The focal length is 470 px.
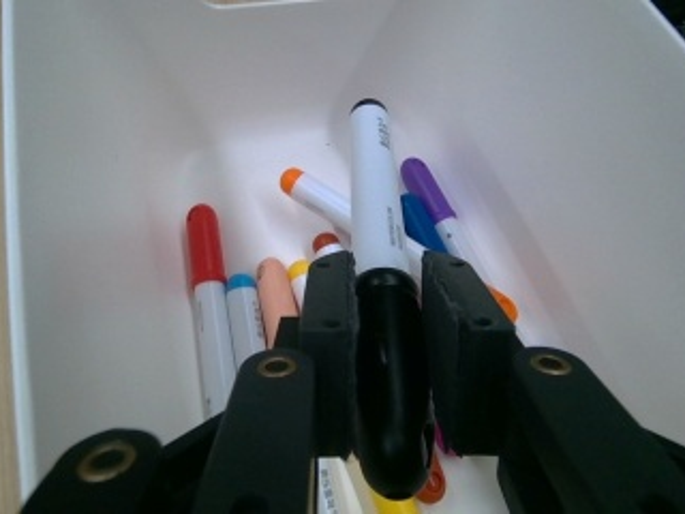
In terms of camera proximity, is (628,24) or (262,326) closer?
(628,24)

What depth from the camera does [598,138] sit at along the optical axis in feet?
0.574

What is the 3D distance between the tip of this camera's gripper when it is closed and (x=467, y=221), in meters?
0.166

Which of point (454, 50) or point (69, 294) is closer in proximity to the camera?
point (69, 294)

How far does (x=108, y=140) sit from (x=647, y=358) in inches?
8.57

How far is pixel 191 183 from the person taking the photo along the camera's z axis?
25.9 centimetres

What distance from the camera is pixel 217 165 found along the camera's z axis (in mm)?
268

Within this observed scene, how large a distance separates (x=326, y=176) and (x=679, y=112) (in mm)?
176

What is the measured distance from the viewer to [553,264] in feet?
0.705

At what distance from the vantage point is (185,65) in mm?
227

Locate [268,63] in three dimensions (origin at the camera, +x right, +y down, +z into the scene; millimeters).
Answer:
(-38, -101, 242)

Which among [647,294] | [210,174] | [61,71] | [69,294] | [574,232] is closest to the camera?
[69,294]

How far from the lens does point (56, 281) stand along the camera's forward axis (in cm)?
9.7

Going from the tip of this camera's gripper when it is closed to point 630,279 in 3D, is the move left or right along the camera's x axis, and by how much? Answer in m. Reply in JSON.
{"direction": "right", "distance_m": 0.100}

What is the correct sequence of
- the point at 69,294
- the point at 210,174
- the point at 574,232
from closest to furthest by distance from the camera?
the point at 69,294
the point at 574,232
the point at 210,174

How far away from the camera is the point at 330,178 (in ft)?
0.907

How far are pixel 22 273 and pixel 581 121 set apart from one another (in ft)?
0.618

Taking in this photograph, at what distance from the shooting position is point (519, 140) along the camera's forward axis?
0.215m

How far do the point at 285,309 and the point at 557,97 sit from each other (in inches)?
5.97

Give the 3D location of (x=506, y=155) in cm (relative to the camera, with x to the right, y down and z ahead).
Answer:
(8.0, -5.0, 22.6)

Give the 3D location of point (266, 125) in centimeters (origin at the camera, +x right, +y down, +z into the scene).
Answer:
(-4.5, -7.8, 27.5)

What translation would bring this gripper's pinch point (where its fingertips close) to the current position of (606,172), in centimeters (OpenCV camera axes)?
(9.1, -3.9, 6.3)

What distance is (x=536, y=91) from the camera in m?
0.198

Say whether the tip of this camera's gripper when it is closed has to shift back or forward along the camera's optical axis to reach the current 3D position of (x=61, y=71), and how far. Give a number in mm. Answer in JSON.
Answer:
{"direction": "forward", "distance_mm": 21}

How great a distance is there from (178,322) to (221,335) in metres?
0.021

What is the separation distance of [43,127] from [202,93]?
0.473ft

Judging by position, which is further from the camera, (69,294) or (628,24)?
(628,24)
